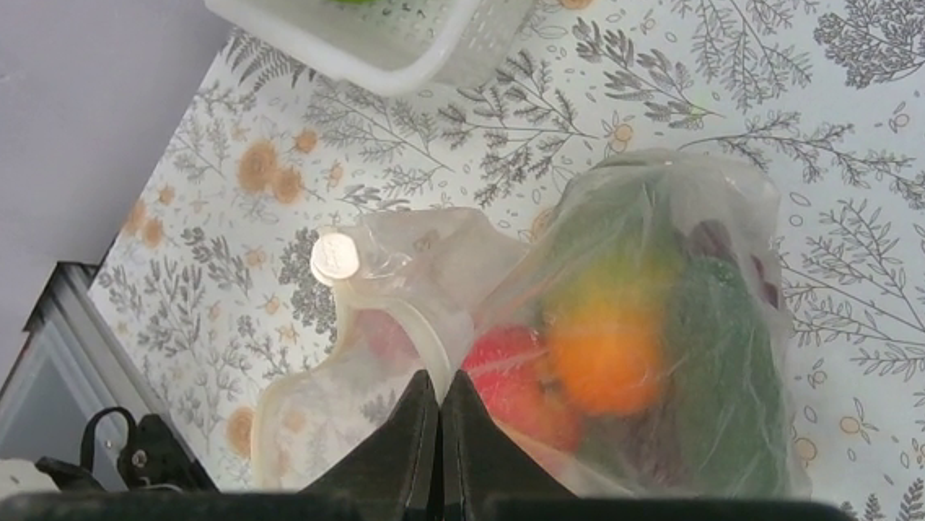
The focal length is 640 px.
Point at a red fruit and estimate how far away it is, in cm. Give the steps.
Location: (507, 367)
Opposite edges: (490, 332), (548, 445)
Size in pixels = sqrt((548 - 490)^2 + (445 - 332)^2) = 127 px
Real size ≈ 5.4 cm
Depth = focal length * real size / size in pixels = 640 * 5.4 / 127 = 27.2 cm
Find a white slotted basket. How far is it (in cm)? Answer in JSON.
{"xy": [445, 30], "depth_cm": 32.9}
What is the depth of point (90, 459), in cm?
55.8
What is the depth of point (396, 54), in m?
0.463
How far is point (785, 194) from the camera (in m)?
0.340
